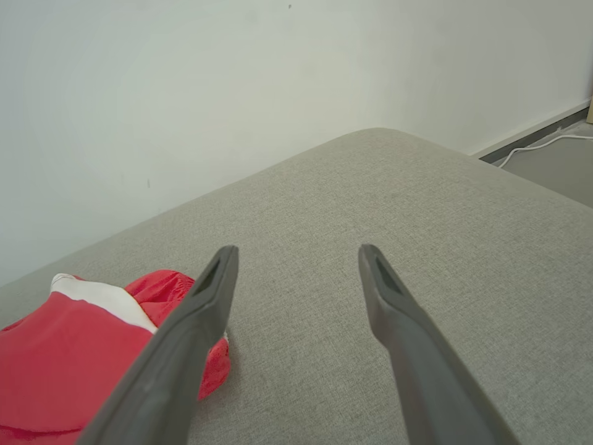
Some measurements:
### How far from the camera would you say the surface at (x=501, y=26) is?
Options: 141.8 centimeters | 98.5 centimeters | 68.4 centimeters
68.4 centimeters

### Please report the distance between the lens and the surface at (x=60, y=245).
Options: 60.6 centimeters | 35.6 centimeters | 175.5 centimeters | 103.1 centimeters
60.6 centimeters

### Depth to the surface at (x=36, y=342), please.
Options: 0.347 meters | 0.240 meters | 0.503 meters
0.240 meters

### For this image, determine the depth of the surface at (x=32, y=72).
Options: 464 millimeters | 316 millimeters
464 millimeters

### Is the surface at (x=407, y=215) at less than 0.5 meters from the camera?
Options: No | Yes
Yes

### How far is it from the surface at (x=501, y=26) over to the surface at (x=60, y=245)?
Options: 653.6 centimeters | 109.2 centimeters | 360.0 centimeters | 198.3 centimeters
109.2 centimeters

